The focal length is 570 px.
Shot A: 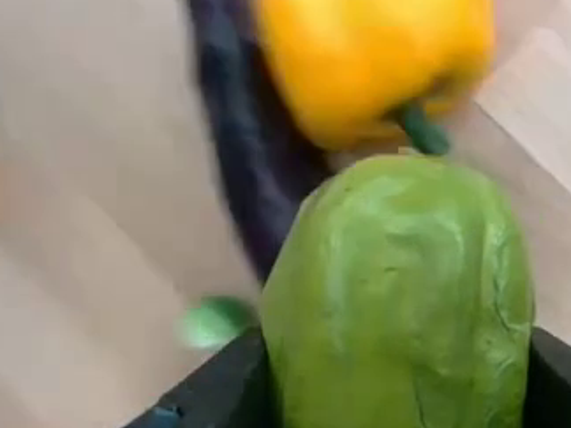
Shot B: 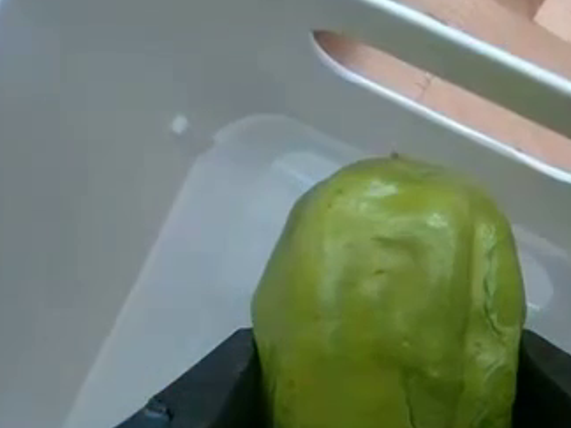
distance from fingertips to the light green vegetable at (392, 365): 3.1cm.
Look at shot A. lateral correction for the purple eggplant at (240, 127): Left by 4.5cm.
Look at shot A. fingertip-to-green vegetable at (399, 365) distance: 2.8cm.
